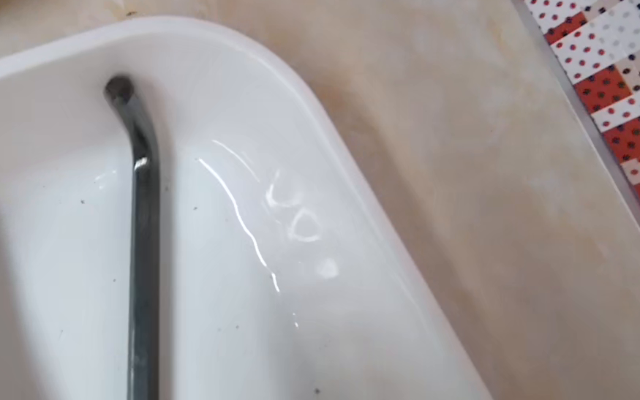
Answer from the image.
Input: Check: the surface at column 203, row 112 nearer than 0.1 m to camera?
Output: no
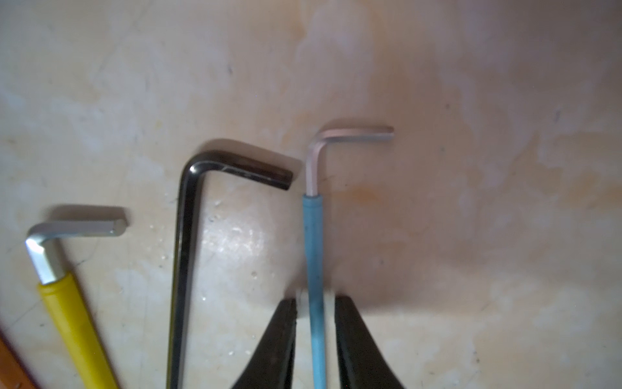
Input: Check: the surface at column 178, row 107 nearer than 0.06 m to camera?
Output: no
